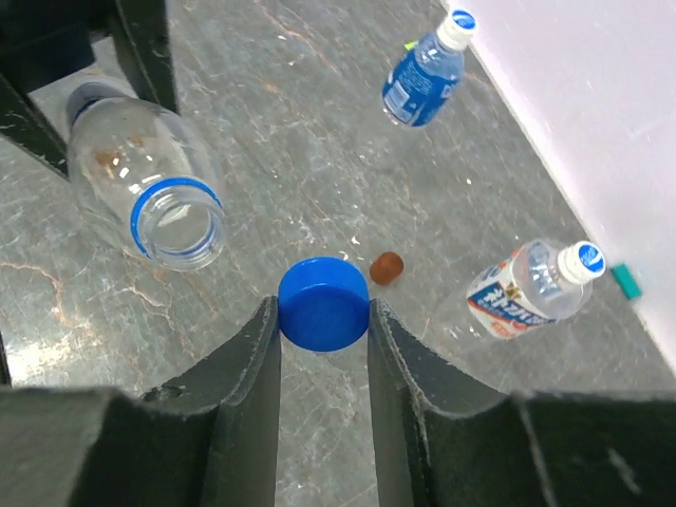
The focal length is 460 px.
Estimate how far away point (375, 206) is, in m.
0.554
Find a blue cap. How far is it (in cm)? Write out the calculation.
Location: (322, 287)
Opposite edges: (321, 257), (326, 350)
Span in pixels = √((326 - 321)² + (350 - 257)²) = 93 px
Real span ≈ 2.9 cm
Depth = focal length × real span / span in pixels = 460 × 2.9 / 93 = 14.3 cm
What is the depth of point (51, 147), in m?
0.196
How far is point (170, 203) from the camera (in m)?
0.150
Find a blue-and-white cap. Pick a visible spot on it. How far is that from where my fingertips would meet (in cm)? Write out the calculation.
Where the fingertips would meet: pixel (326, 306), depth ≈ 15.0 cm
Blue-and-white cap: pixel (581, 258), depth ≈ 34.9 cm
Ahead = object depth - fingertip depth = 34.9 - 15.0 = 19.9 cm
Right of the fingertips ≈ 19.3 cm
Down from the fingertips ≈ -1.4 cm
Distance = √(ahead² + right² + down²) = √(19.9² + 19.3² + (-1.4)²) = 27.8 cm
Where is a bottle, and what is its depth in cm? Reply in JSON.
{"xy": [145, 176], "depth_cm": 15.7}
